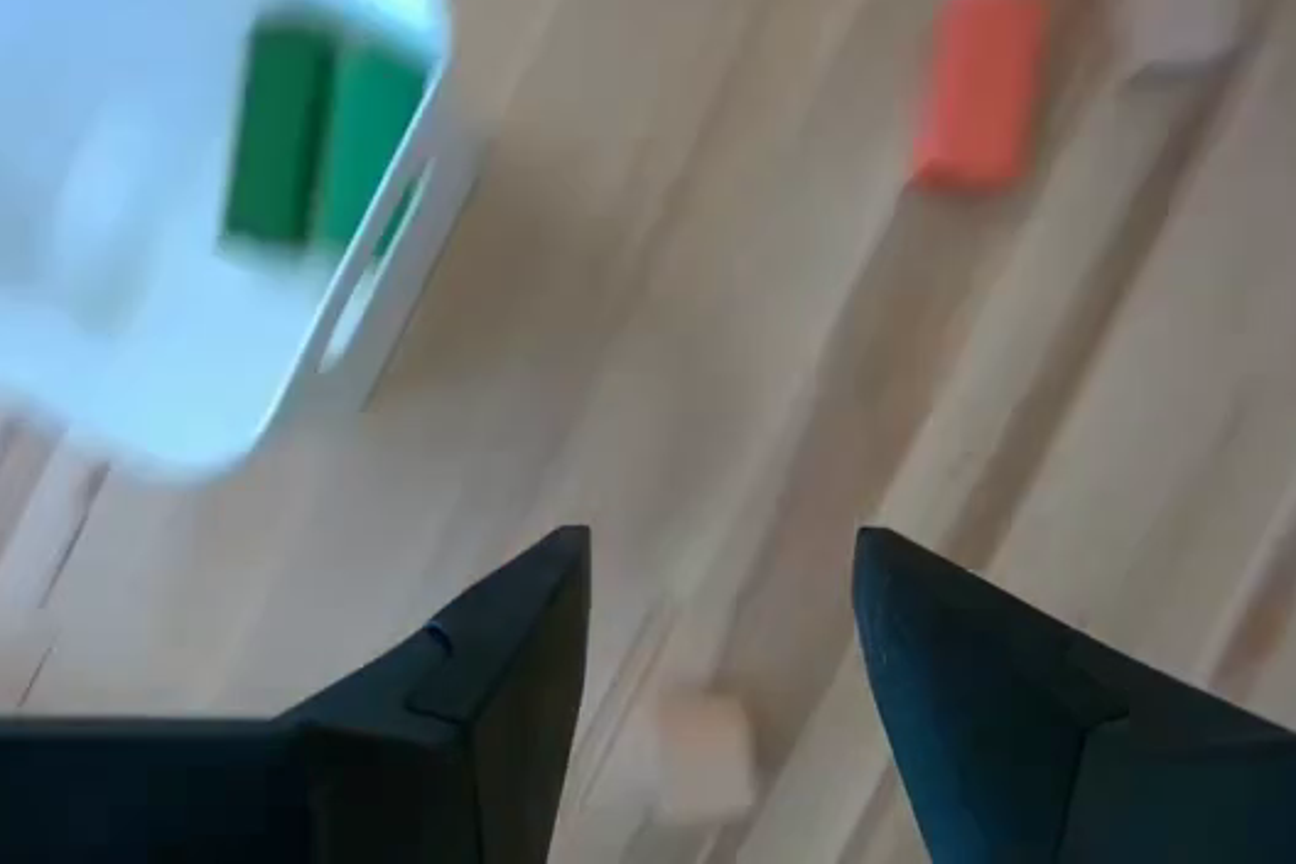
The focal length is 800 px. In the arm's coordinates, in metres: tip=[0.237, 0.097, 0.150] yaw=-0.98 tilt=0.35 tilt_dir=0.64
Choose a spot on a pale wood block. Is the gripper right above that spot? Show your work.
Pale wood block: pixel (708, 754)
Where the gripper would land: (703, 484)
Offset right in the picture ≈ 0.001 m
Offset up in the picture ≈ -0.095 m
Picture right, in the arm's axes = (cos(yaw), sin(yaw)) = (cos(-0.98), sin(-0.98)) = (0.557, -0.830)
Picture up, in the arm's axes = (-sin(yaw), cos(yaw)) = (0.830, 0.557)
Move = offset right × picture right + offset up × picture up = 0.001 × (0.557, -0.830) + (-0.095) × (0.830, 0.557) = (-0.078, -0.054) m
Goal = tip + move = (0.237, 0.097) + (-0.078, -0.054) = (0.159, 0.043) m
Length of the move = √((-0.078)² + (-0.054)²) = 0.095 m
Lined up (within 0.02 m)? 0.095 ≥ 0.02, so no
